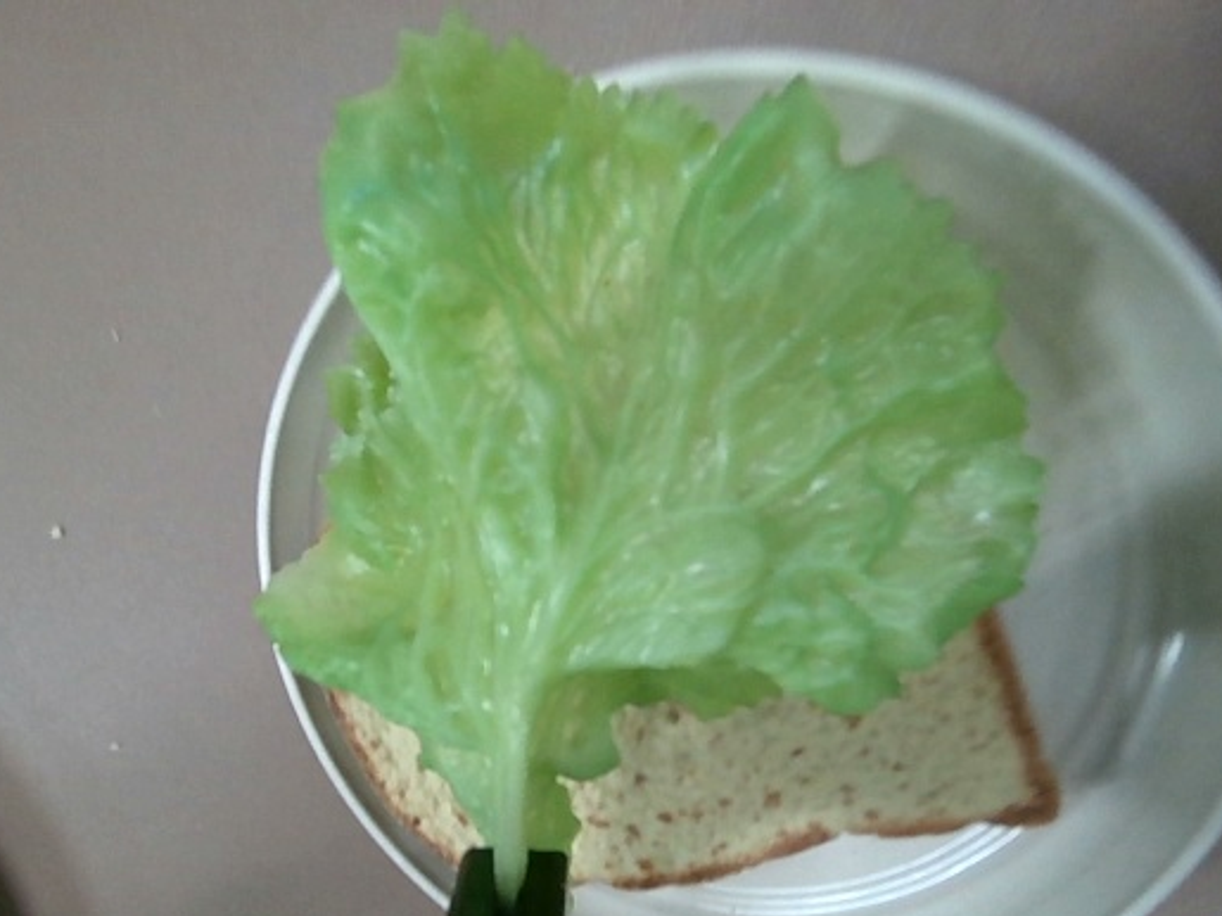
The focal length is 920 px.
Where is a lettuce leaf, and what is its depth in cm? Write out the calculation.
Position in the image: (634, 499)
Endpoints: (332, 133), (874, 705)
Apparent size = √((874 − 332)² + (705 − 133)²) = 788 px
Physical size ≈ 10.5 cm
Depth = focal length × physical size / apparent size = 920 × 10.5 / 788 = 12.3 cm
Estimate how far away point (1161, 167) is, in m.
0.156
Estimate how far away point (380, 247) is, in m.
0.111
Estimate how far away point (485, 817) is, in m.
0.145
